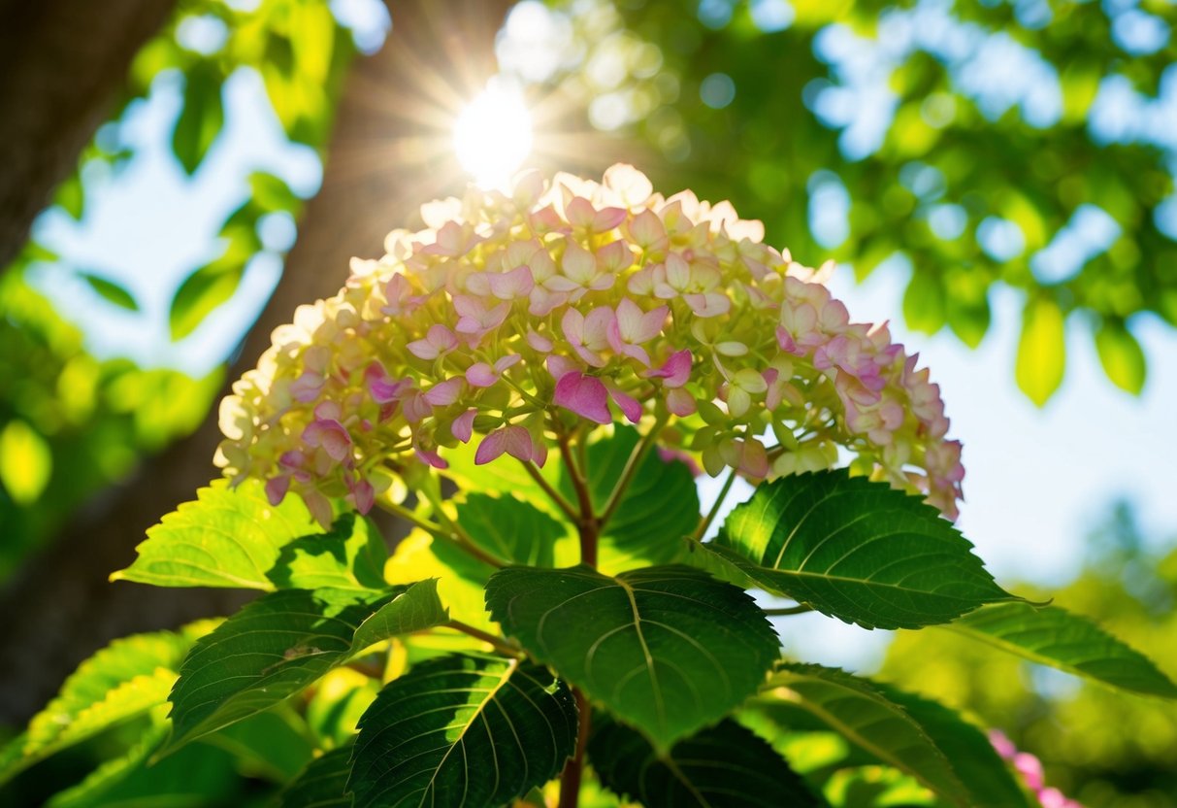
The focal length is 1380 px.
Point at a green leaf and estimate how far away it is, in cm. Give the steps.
Pixel: (851, 553)
Edges: (724, 524), (1013, 597)
Size in pixels = √((1013 - 724)² + (597 - 524)²) = 298 px
Real size ≈ 7.7 cm
Depth = focal length × real size / size in pixels = 1380 × 7.7 / 298 = 35.7 cm
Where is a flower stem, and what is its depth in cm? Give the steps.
Pixel: (585, 505)
Edges: (565, 433), (595, 566)
Size in pixels = √((595 - 565)² + (566 - 433)²) = 136 px
Real size ≈ 3.9 cm
Depth = focal length × real size / size in pixels = 1380 × 3.9 / 136 = 39.6 cm
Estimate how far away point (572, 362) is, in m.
0.346
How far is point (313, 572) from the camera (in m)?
0.393
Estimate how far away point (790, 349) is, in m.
0.355
